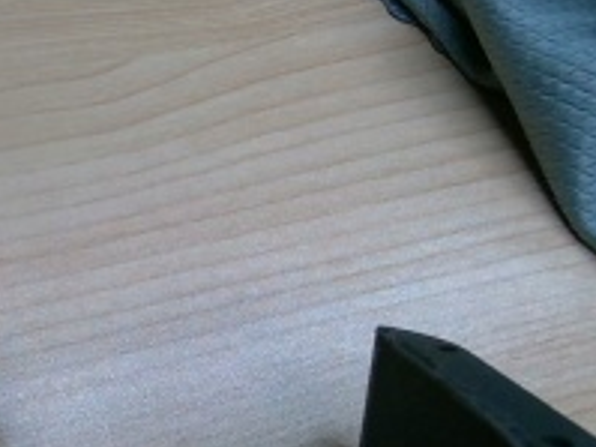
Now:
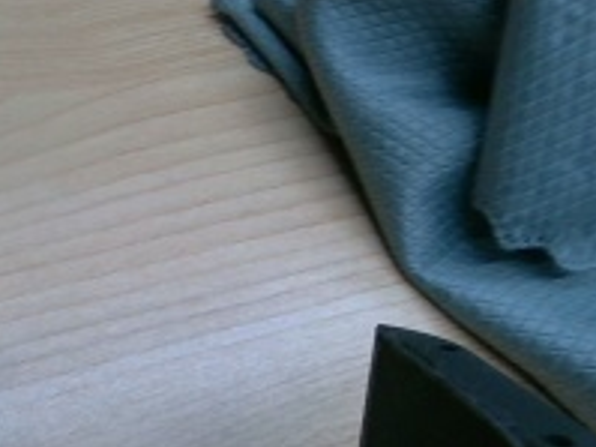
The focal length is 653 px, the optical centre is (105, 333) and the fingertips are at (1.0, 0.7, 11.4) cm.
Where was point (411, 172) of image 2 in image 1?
[591, 119]
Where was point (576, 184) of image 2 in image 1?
out of view
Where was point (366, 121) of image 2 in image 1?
[536, 64]
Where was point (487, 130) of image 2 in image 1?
out of view
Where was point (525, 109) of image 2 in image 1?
out of view
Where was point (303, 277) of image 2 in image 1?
[458, 238]
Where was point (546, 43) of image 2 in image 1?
out of view
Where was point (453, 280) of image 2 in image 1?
out of view
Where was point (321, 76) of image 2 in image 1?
[481, 19]
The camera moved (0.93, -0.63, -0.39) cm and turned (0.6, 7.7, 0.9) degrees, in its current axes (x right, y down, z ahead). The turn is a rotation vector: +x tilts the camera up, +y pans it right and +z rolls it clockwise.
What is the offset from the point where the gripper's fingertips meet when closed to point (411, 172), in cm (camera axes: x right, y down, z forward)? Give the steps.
In image 1: (591, 119)
Lens distortion: small
With the camera's turn undone = (591, 119) rotated by (-0.6, -7.7, -0.9) degrees = (462, 138)
Parallax in x = 462 - 411 = 51 px
Pixels from centre = 462 - 105 = 357 px
Depth = (focal length * move right - pixels from centre * move ahead) / parallax = (653 * 0.93 - 357 * (-0.39)) / 51 = (607.29 - (-139.23)) / 51 = 746.52 / 51 = 14.6 cm
Right of the camera = (x - centre x) * depth / focal length = (411 - 105) * 14.6 / 653 = 6.8 cm
Down from the camera = (y - centre y) * depth / focal length = (172 - 333) * 14.6 / 653 = -3.6 cm
Offset = (right, down, depth) - fingertips = (6.8, -3.6, 14.6) - (1.0, 0.7, 11.4) = (5.8, -4.3, 3.2) cm
Between the fingers? no
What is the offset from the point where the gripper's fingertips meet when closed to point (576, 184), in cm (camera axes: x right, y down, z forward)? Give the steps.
In image 1: out of view, so can't triangulate
Estimated depth: about 13.0 cm
Right of the camera = (x - centre x) * depth / focal length = (576 - 105) * 13.0 / 653 = 9.4 cm
Down from the camera = (y - centre y) * depth / focal length = (184 - 333) * 13.0 / 653 = -3.0 cm
Offset = (right, down, depth) - fingertips = (9.4, -3.0, 13.0) - (1.0, 0.7, 11.4) = (8.4, -3.7, 1.6) cm
Between the fingers? no
